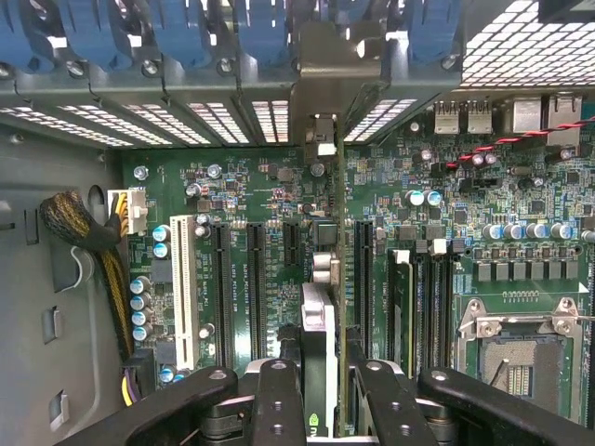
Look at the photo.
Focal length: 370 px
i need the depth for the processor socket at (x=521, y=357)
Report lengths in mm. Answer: The processor socket at (x=521, y=357) appears at a camera distance of 218 millimeters.
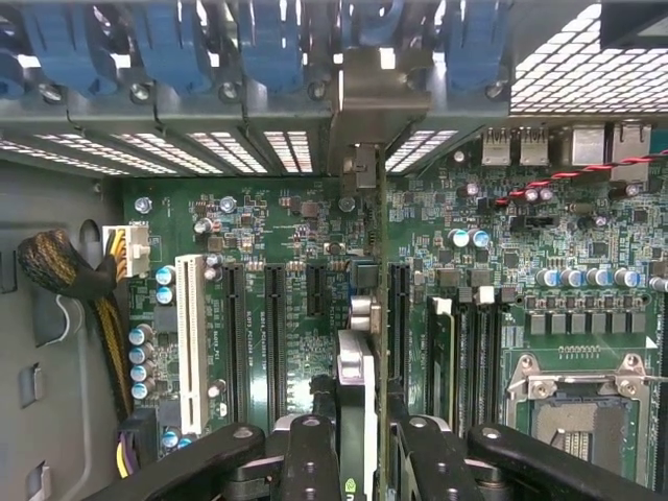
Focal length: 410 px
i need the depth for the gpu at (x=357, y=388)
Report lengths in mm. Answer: The gpu at (x=357, y=388) appears at a camera distance of 124 millimeters.
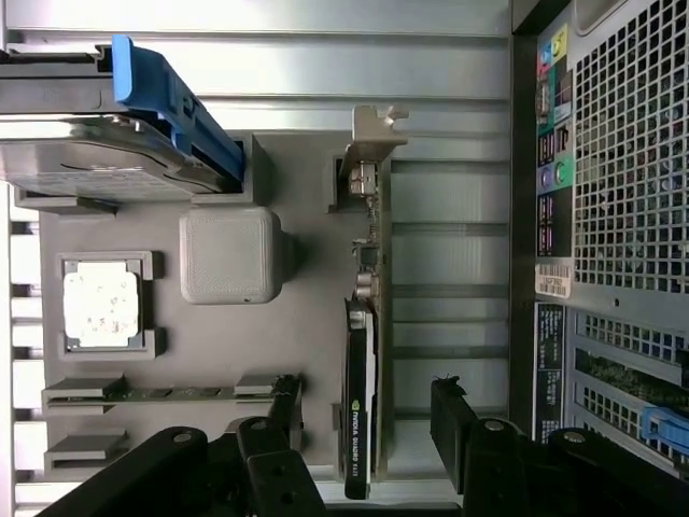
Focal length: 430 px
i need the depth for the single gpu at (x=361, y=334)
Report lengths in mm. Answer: The single gpu at (x=361, y=334) appears at a camera distance of 190 millimeters.
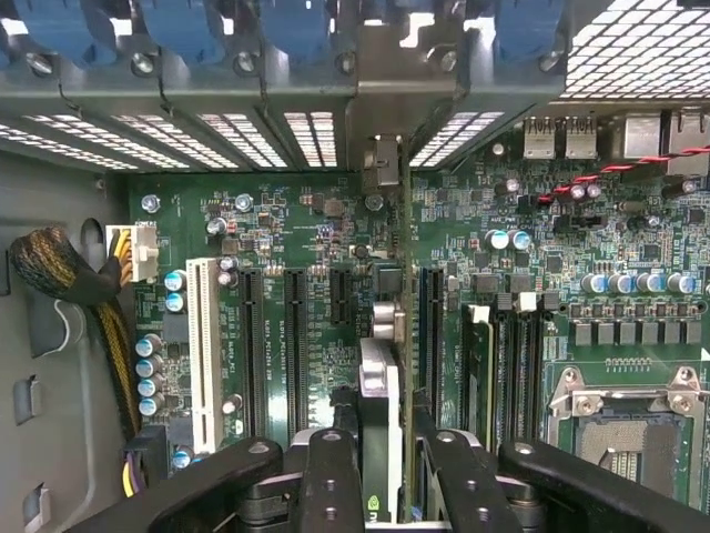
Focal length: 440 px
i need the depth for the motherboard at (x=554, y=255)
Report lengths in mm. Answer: The motherboard at (x=554, y=255) appears at a camera distance of 200 millimeters.
